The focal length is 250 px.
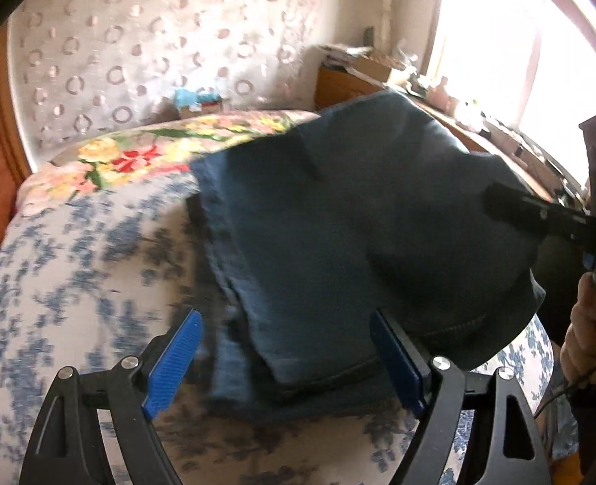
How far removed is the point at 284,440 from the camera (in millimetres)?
129

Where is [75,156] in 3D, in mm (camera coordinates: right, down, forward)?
(-905, -364, 694)

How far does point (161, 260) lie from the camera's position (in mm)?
208

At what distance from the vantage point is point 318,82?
182.0cm

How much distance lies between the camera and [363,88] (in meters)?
1.47

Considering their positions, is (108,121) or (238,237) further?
(108,121)

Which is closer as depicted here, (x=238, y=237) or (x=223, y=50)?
(x=238, y=237)

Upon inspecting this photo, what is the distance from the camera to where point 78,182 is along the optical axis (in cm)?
59.6

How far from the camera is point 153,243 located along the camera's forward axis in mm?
219

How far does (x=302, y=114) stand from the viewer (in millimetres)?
1283

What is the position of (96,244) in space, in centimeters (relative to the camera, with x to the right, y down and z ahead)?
(-20.9, 0.0, 20.3)

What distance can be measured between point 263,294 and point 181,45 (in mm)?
1842

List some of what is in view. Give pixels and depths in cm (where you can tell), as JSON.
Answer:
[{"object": "blue denim pants", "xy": [365, 242]}, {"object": "wooden sideboard", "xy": [372, 83], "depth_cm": 138.8}]

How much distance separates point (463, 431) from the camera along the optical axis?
13.4 centimetres

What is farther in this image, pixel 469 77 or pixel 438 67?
pixel 438 67

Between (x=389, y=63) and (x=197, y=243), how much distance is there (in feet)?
6.10

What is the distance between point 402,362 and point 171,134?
3.752 feet

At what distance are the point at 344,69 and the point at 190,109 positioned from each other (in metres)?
1.16
